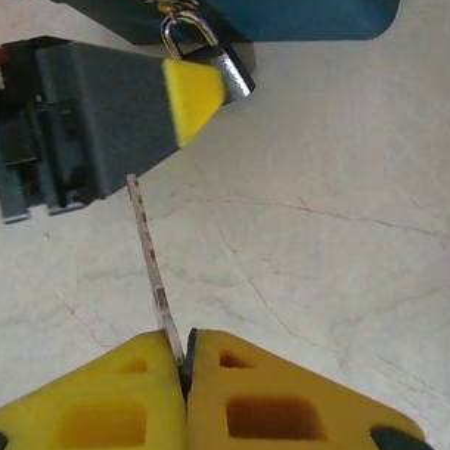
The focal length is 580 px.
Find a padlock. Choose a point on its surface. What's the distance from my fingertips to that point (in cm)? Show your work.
Where the fingertips would meet: pixel (185, 368), depth ≈ 9.3 cm
Padlock: pixel (220, 55), depth ≈ 27.0 cm
Forward = object depth − fingertip depth = 27.0 − 9.3 = 17.7 cm
Right of the fingertips ≈ 1.9 cm
Down from the fingertips ≈ -7.9 cm
Distance = √(forward² + right² + down²) = √(17.7² + 1.9² + (-7.9)²) = 19.5 cm
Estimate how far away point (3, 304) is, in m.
0.359
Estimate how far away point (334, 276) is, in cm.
22.7
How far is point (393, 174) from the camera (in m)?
0.223
